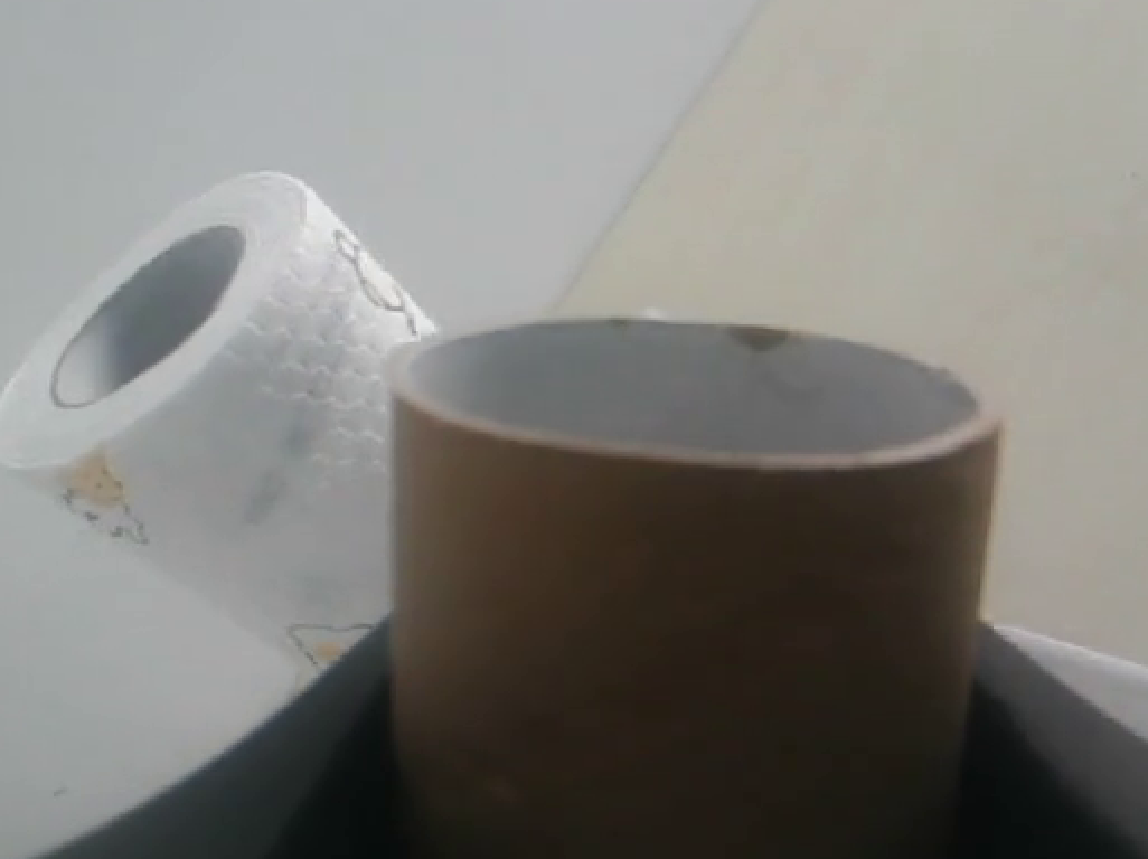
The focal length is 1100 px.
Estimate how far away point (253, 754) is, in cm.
8.8
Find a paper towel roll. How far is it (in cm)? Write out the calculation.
Position in the image: (195, 408)
Edge pixels: (152, 560), (369, 256)
Span in pixels = sqrt((369 - 152)^2 + (560 - 256)^2) = 374 px
Actual span: about 7.5 cm
Depth = focal length * actual span / span in pixels = 1100 * 7.5 / 374 = 22.1 cm
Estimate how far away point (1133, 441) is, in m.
0.375
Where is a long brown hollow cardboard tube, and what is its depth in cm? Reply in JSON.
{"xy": [757, 618], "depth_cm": 8.3}
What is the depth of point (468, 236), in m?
0.538
